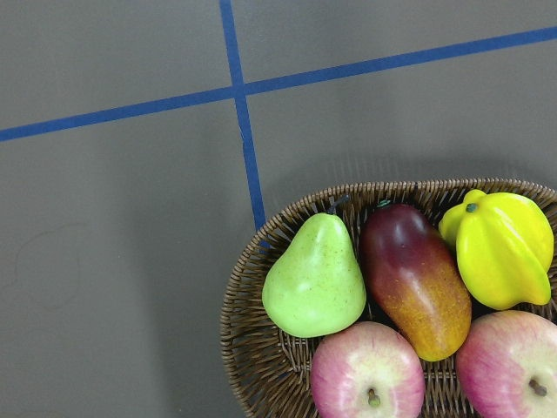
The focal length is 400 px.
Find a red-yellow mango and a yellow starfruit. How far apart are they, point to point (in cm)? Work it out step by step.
Red-yellow mango: at (416, 279), depth ~ 27.7 cm
Yellow starfruit: at (500, 248), depth ~ 25.8 cm
Difference in the image plane ~ 5.4 cm
Depth difference = 27.7 - 25.8 = 1.9 cm
Total distance = sqrt(difference in the image plane**2 + depth difference**2) = sqrt(5.4**2 + 1.9**2) = 5.7 cm
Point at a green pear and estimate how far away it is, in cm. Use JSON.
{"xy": [316, 278], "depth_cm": 28.0}
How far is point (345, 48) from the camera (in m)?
0.340
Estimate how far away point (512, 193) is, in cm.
27.2
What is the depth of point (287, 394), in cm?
33.5
